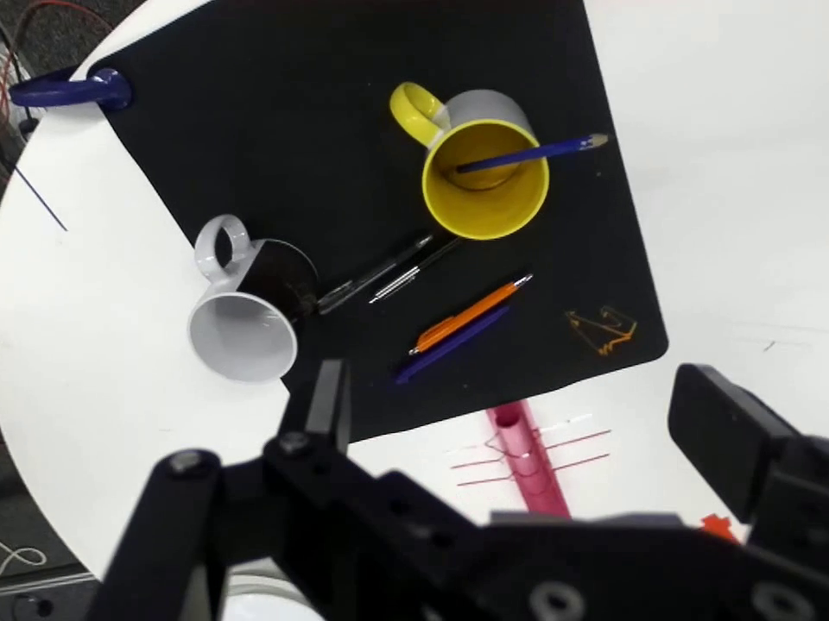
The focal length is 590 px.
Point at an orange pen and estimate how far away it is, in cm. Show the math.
Position in the image: (445, 329)
Edges: (408, 352), (528, 274)
Apparent size = sqrt((528 - 408)**2 + (352 - 274)**2) = 143 px
Physical size ~ 13.6 cm
Distance from the camera = focal length * physical size / apparent size = 590 * 13.6 / 143 = 56.1 cm
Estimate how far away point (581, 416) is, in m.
0.605
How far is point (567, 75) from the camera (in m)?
0.438
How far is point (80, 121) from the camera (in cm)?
48.8
